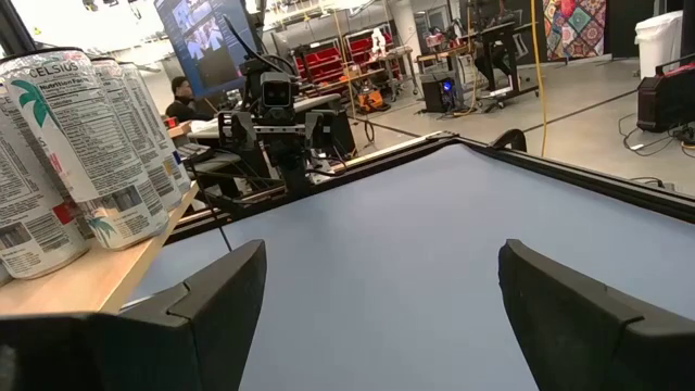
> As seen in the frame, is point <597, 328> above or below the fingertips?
Below.
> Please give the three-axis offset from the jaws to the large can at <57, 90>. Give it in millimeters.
Left: 219 millimetres, up: 40 millimetres, forward: 161 millimetres.
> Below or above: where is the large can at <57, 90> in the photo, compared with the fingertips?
Above.
